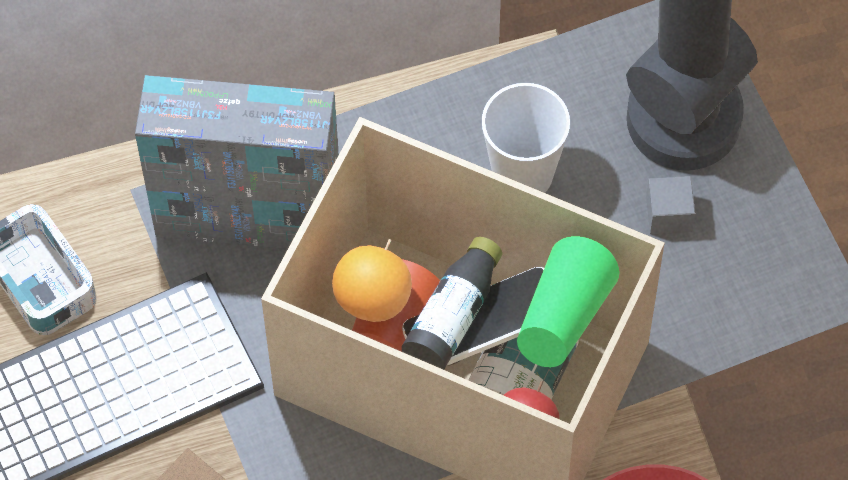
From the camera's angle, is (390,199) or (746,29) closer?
(390,199)

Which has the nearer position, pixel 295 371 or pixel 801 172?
pixel 295 371

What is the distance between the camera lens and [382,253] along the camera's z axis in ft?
8.65

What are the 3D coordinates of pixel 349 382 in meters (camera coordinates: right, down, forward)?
(-0.068, 0.129, 2.648)

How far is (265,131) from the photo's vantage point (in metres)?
2.65

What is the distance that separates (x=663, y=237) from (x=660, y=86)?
163 mm

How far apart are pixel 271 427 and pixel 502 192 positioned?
12.94 inches

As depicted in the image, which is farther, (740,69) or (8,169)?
(8,169)

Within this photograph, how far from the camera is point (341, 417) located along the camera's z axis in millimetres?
2736

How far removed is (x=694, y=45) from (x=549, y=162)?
0.18 m

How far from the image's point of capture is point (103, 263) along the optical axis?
9.278 feet

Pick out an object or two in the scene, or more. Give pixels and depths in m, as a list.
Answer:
- cube [670, 205]: 2.806 m

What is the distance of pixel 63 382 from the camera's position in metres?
2.76

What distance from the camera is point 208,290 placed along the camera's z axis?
110.20 inches

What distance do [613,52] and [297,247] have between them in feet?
1.61

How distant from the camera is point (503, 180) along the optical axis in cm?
261.8

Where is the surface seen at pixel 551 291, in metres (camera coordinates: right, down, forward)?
(0.112, 0.045, 2.562)

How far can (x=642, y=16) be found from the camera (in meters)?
2.94
